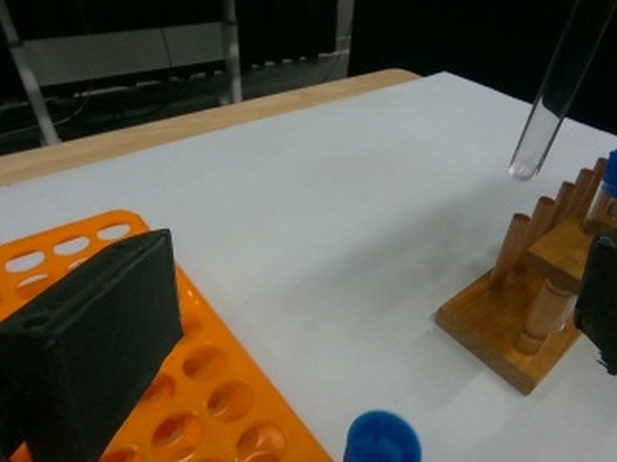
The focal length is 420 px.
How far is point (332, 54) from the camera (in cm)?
275.2
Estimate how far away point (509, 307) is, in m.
0.266
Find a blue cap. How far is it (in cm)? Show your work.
Location: (384, 441)
Edges: (349, 436), (415, 436)
Apparent span = 415 - 349 = 66 px
Real span ≈ 1.5 cm
Distance from the camera = focal length * real span / apparent span = 420 * 1.5 / 66 = 9.5 cm
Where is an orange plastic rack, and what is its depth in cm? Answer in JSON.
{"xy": [213, 414], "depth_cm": 16.8}
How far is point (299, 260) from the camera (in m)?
0.307
